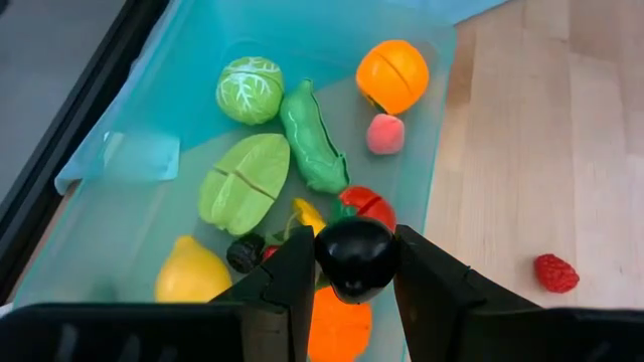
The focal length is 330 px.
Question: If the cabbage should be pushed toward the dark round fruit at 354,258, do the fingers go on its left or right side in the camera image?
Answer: left

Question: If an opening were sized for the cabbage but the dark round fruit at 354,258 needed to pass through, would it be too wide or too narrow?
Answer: too wide

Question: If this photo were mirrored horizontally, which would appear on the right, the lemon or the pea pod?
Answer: the lemon

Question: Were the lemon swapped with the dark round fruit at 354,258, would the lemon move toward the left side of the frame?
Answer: no

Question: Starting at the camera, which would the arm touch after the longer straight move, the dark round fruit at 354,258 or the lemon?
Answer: the lemon

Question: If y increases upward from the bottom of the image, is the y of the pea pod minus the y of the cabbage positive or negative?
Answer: negative

